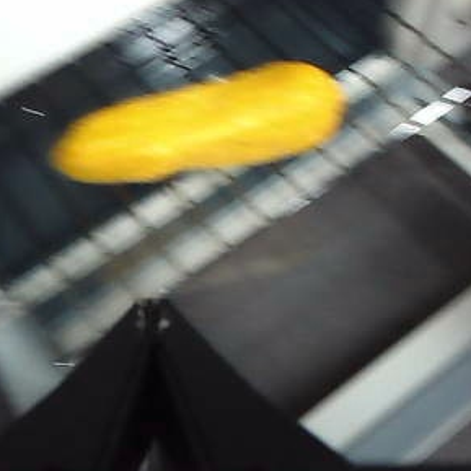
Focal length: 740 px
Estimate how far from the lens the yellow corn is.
About 340 mm.
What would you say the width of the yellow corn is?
About 39 mm.
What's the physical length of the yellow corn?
About 139 mm.
